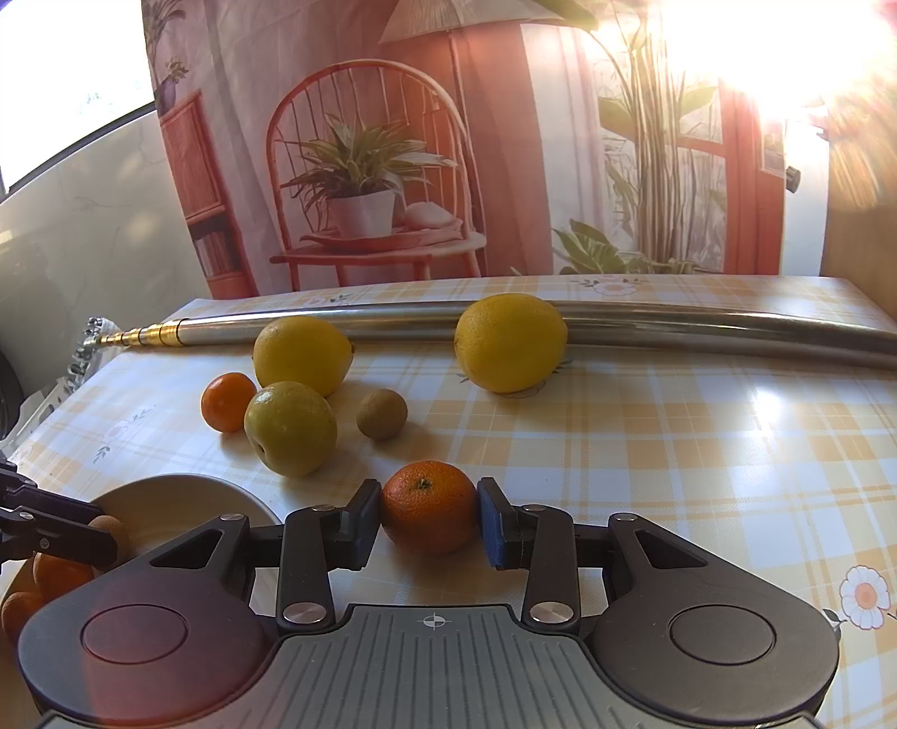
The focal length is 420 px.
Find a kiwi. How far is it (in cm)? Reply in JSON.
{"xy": [381, 416], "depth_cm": 21.2}
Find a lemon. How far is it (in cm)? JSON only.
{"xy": [509, 337], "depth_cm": 20.6}
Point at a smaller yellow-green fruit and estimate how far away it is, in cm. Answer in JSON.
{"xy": [287, 424], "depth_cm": 18.6}
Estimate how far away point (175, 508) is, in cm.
17.4
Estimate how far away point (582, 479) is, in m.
0.17
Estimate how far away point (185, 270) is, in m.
1.08
